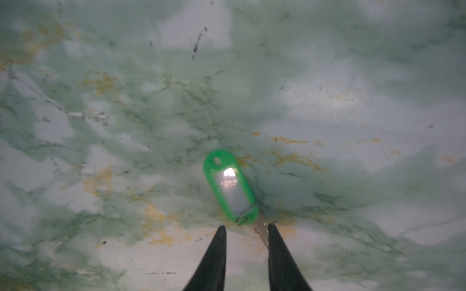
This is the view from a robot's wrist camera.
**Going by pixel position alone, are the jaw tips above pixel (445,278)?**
Yes

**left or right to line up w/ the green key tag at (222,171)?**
Left

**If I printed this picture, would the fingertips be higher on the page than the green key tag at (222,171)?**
No

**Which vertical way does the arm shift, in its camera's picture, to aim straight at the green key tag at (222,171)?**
Up

